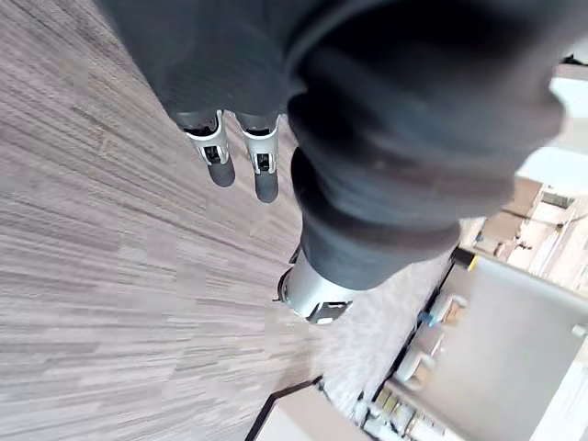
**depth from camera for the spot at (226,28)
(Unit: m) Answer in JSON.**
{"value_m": 0.06}

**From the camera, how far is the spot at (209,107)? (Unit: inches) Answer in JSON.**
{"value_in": 3}

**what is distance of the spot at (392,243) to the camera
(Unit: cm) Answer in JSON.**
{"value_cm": 8}

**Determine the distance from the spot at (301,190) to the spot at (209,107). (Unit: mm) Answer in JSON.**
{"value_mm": 37}

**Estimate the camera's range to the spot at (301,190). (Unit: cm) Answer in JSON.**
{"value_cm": 8}

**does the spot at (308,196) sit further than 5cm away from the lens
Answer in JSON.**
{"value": true}

